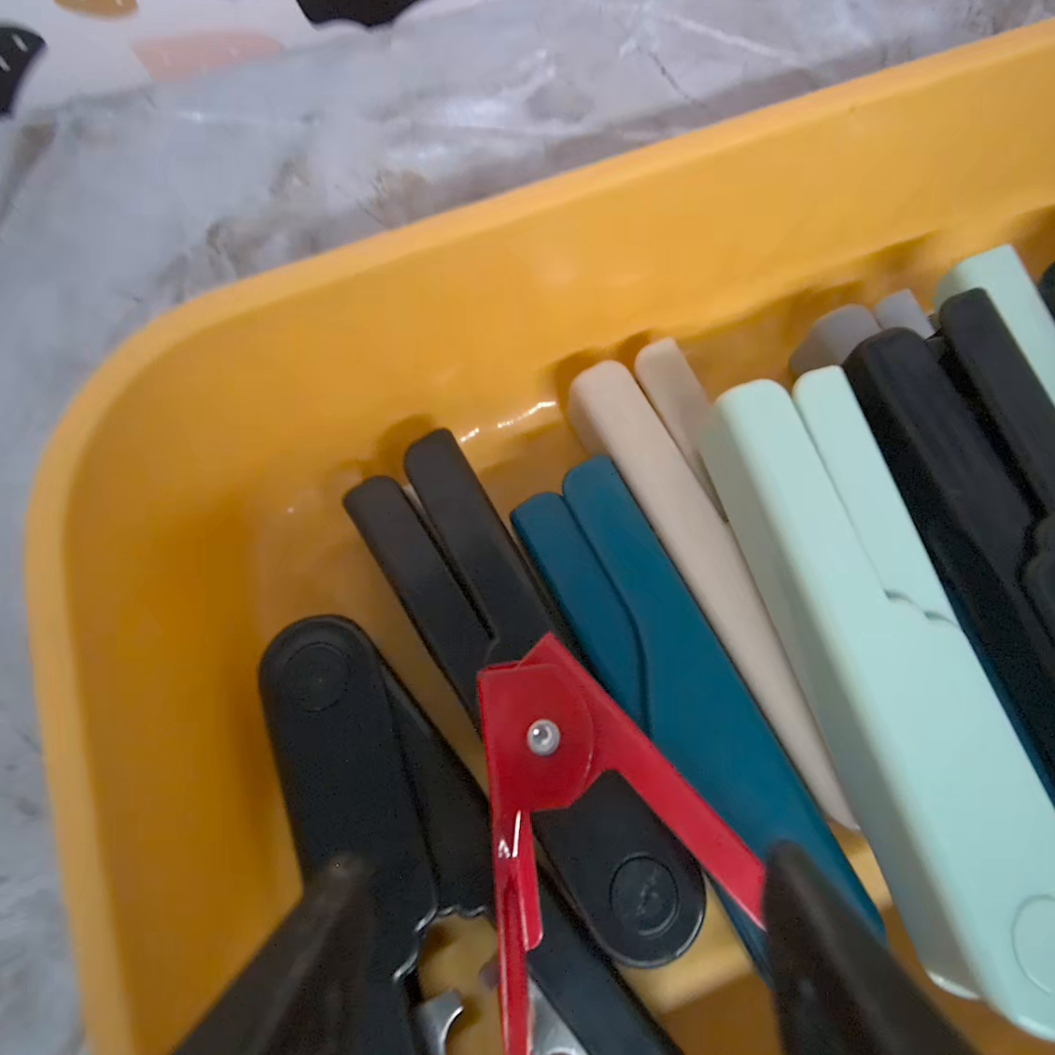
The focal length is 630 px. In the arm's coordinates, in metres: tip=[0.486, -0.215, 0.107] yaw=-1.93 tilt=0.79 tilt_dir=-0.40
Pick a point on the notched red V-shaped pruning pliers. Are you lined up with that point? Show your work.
Notched red V-shaped pruning pliers: at (560, 733)
Spot straight below the gripper: (545, 837)
Error right in the picture ≈ 0.003 m
Error up in the picture ≈ 0.021 m
Picture right, in the arm's axes = (cos(yaw), sin(yaw)) = (cos(-1.93), sin(-1.93)) = (-0.352, -0.936)
Picture up, in the arm's axes = (-sin(yaw), cos(yaw)) = (0.936, -0.352)
Move = error right × picture right + error up × picture up = 0.003 × (-0.352, -0.936) + 0.021 × (0.936, -0.352) = (0.019, -0.010) m
Target = tip + move = (0.486, -0.215) + (0.019, -0.010) = (0.505, -0.225) m
Length of the move = √(0.019² + (-0.010)²) = 0.021 m
Lined up (within 0.02 m)? 0.021 ≥ 0.02, so no
